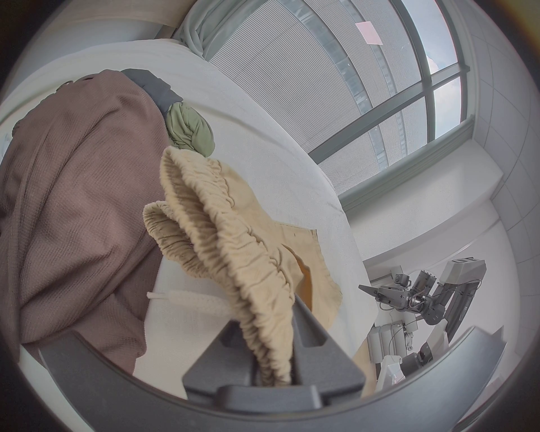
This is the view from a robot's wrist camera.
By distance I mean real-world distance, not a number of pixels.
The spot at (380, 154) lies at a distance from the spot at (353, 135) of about 0.56 m.
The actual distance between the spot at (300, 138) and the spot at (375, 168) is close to 1.09 m.
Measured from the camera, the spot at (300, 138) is 1.33 m away.
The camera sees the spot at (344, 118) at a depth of 1.17 m.
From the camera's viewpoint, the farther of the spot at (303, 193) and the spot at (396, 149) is the spot at (396, 149).
